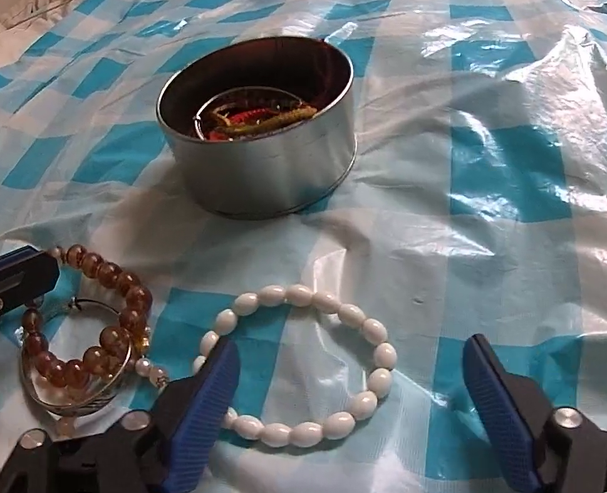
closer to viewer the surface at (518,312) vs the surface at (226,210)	the surface at (518,312)
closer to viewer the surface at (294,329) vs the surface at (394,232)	the surface at (294,329)
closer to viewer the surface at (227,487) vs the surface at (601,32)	the surface at (227,487)
